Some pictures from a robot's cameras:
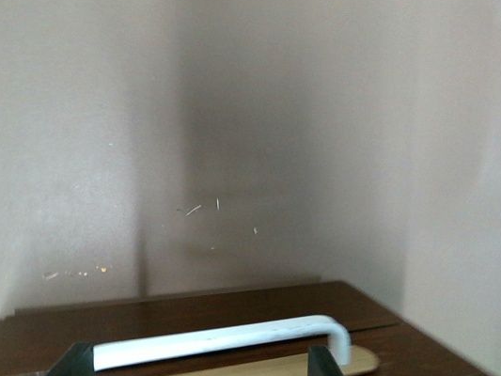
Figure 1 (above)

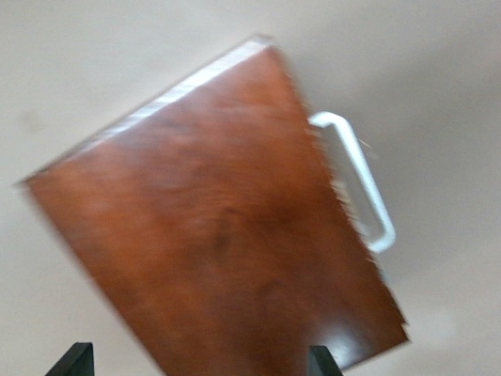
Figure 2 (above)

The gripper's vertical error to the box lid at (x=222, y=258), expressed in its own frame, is 0.3cm up.
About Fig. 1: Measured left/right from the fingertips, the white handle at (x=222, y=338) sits 0.9cm to the right.
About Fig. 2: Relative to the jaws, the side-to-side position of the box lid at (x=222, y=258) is 0.8cm to the right.
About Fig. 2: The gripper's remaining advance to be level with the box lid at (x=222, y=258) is 19.1cm.
